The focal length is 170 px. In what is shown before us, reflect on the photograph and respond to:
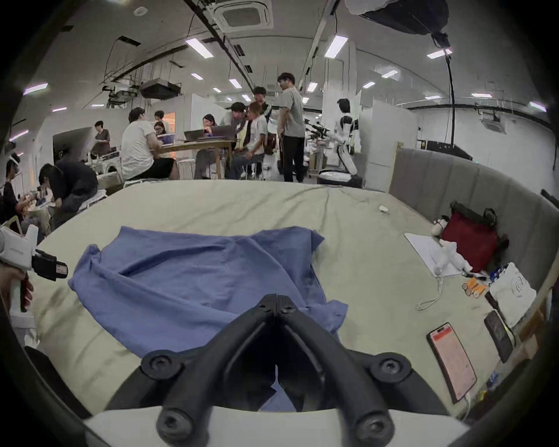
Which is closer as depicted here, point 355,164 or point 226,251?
point 226,251

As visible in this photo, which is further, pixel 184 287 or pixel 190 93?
pixel 190 93

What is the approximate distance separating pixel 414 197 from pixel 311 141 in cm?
328.5

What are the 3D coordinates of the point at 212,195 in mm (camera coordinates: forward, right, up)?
(728, -315, 132)

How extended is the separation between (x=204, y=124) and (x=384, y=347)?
279.4 cm

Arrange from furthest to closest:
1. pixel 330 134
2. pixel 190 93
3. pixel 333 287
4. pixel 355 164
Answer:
1. pixel 190 93
2. pixel 355 164
3. pixel 330 134
4. pixel 333 287

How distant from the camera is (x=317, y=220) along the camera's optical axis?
21.44 inches

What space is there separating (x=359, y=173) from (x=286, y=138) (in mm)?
1824

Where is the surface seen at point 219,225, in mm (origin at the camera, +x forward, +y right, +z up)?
(478, -182, -5)

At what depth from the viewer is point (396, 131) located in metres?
2.189

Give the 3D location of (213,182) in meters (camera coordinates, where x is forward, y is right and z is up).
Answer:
(0.954, -0.406, 0.252)

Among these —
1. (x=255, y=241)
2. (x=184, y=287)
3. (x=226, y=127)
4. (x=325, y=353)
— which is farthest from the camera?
(x=226, y=127)

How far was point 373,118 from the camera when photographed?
2223 millimetres

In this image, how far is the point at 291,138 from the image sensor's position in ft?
6.374

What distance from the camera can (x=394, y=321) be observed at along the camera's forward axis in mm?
212

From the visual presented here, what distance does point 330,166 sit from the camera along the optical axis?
4.873 metres

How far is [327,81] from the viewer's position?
4138 mm

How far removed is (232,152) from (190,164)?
0.938 metres

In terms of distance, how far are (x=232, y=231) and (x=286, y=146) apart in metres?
1.871

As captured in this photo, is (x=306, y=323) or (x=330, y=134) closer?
(x=306, y=323)

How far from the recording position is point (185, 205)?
23.96 inches

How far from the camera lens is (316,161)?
4117mm

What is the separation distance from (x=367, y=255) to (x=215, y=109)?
8462mm
